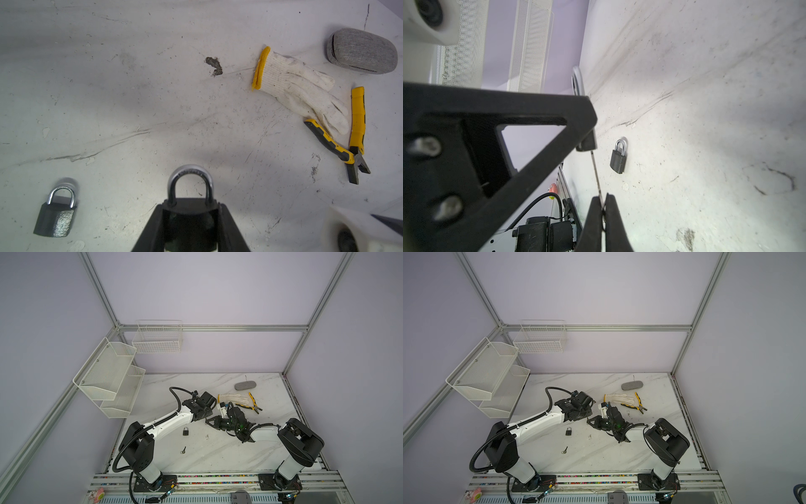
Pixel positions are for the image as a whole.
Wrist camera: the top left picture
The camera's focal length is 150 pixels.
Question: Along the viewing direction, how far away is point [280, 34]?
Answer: About 0.274 m

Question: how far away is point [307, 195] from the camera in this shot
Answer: About 0.285 m

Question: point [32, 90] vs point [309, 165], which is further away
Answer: Point [309, 165]

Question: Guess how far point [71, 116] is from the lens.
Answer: About 0.170 m

